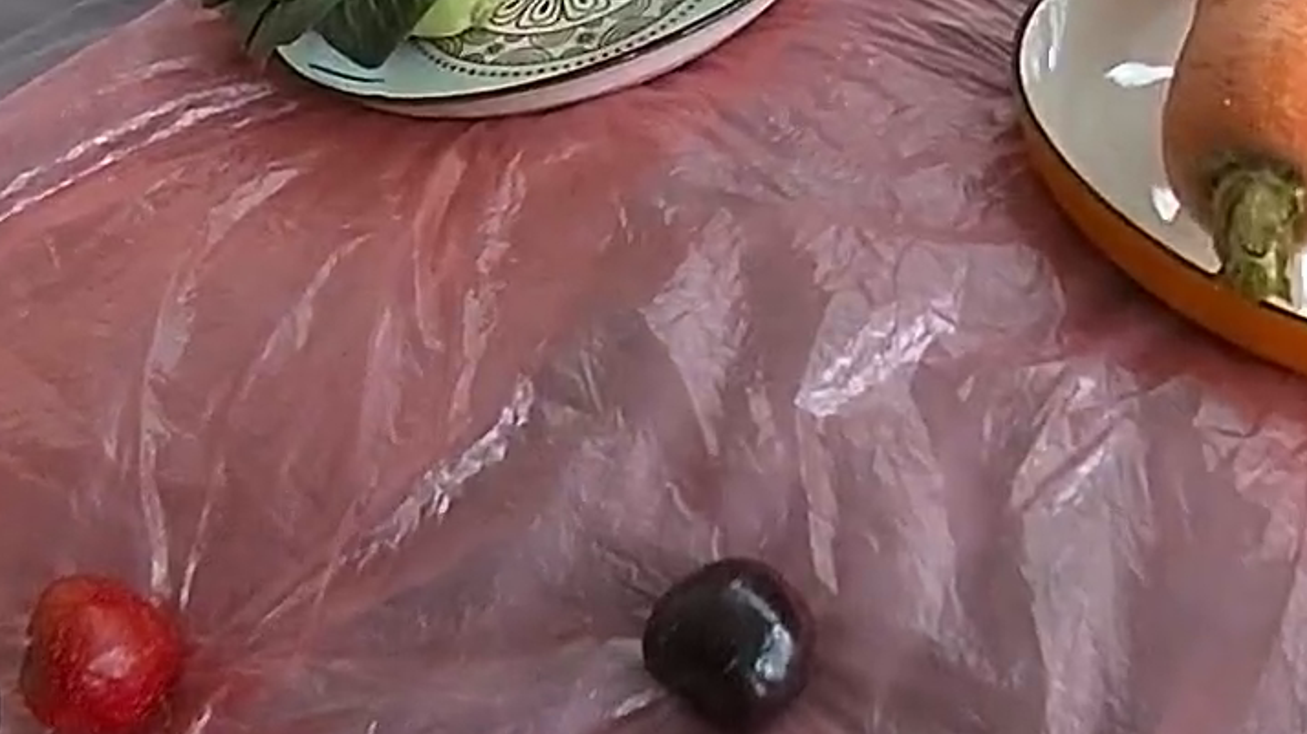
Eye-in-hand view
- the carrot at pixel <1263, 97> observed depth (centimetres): 19.3
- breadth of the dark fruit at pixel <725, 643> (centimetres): 2.8
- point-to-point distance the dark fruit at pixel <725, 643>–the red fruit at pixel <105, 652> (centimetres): 11.5
